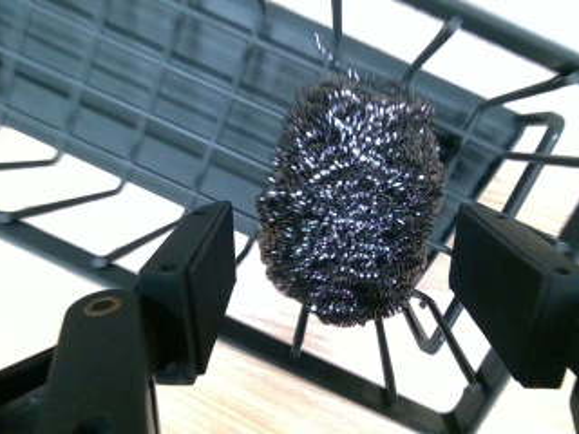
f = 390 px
Depth-wise, pixel column 418, row 409 or pixel column 114, row 118: which comes first? Tell me briefly.
=> Looks like pixel column 418, row 409.
Need the farther of pixel column 149, row 308 and pixel column 261, row 187 from the camera. Answer in a sentence.
=> Pixel column 261, row 187 is the more distant one.
Need depth of pixel column 49, row 136 from the camera. Tell me briefly.
=> 189 mm.
Checking: how far is pixel column 523, row 362 from my camera right now? Answer in a sentence.
=> It's roughly 68 mm from the lens.
Estimate the camera's range to pixel column 429, row 346. Tell me briefly.
=> About 137 mm.
Can you estimate how far pixel column 523, row 362 is from pixel column 261, row 187? Tell me briefly.
=> Roughly 123 mm in a straight line.
